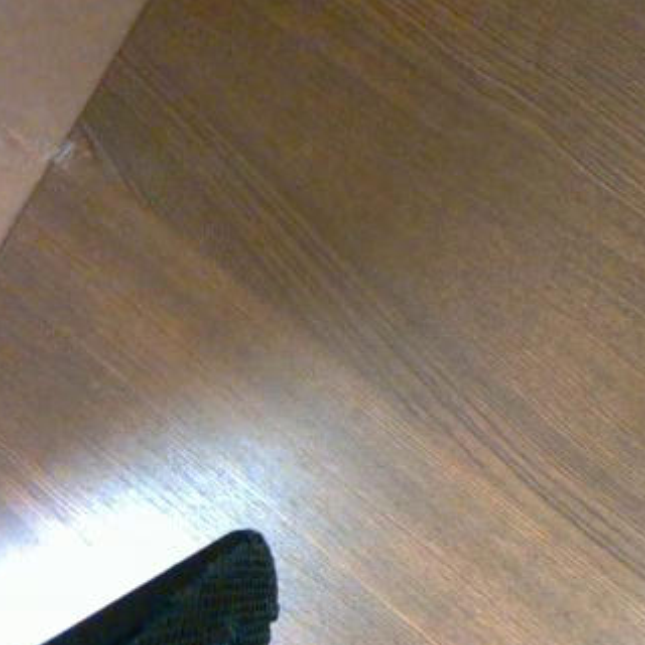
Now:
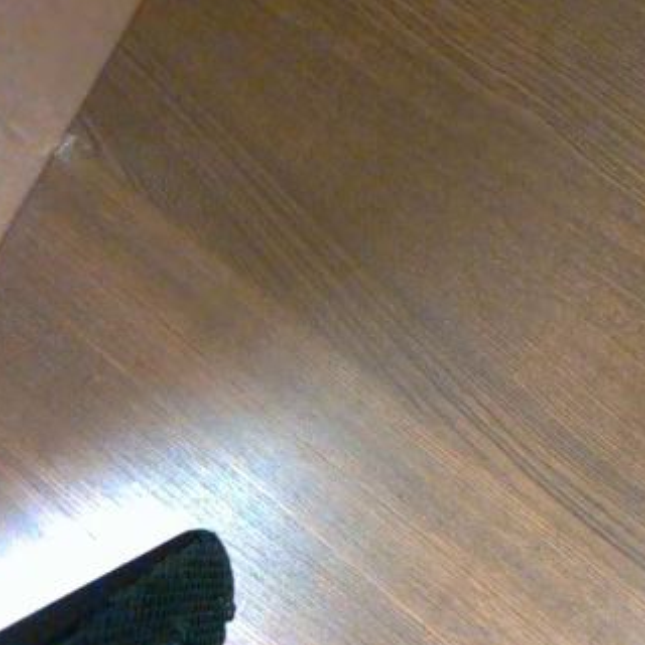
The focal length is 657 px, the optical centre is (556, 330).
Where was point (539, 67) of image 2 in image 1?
[537, 77]
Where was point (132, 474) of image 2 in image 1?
[129, 481]
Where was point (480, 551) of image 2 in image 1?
[478, 559]
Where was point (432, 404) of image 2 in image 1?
[430, 411]
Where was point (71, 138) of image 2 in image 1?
[70, 145]
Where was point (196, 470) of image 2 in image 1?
[193, 477]
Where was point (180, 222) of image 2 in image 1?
[179, 230]
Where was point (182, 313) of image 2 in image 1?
[180, 320]
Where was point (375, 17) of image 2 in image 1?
[375, 26]
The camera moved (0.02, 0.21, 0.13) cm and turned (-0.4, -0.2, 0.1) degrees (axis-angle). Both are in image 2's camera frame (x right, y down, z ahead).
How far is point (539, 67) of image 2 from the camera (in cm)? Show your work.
In image 1: (537, 77)
Lens distortion: small
Without the rotation = (537, 77) rotated by (0.4, 0.2, -0.1) degrees = (539, 72)
Disparity in y = 72 - 67 = 5 px, too small to triangulate
Depth by eye ~ 37.1 cm
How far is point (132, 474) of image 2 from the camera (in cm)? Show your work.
In image 1: (129, 481)
Lens distortion: small
Without the rotation = (129, 481) rotated by (0.4, 0.2, -0.1) degrees = (133, 477)
Disparity in y = 477 - 474 = 3 px, too small to triangulate
Depth by eye ~ 42.1 cm
